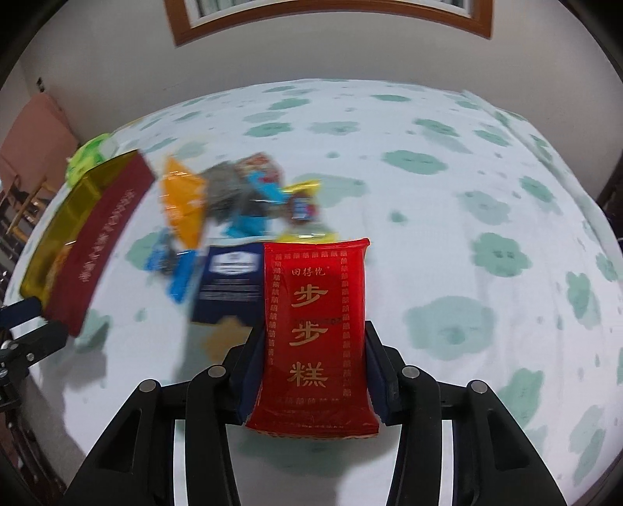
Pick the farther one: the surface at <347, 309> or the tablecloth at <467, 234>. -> the tablecloth at <467, 234>
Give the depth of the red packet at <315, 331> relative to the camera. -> 4.3 in
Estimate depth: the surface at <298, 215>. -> 6.5 in
